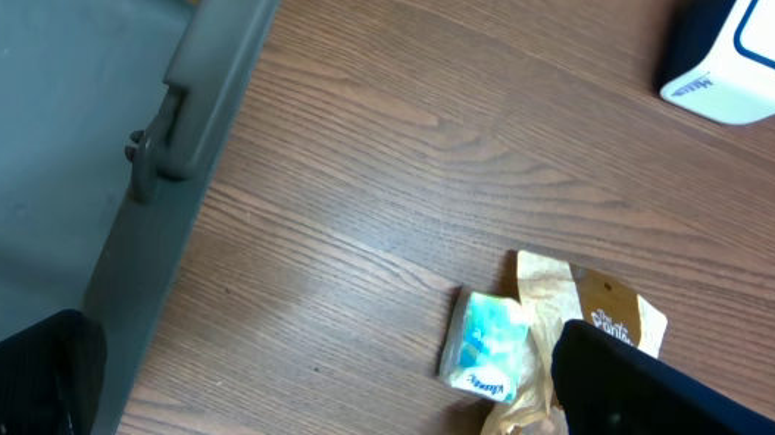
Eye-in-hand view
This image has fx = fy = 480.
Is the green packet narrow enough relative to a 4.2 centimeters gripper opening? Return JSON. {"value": false}
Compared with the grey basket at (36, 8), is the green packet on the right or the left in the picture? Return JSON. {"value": "right"}
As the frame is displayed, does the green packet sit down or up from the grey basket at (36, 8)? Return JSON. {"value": "down"}
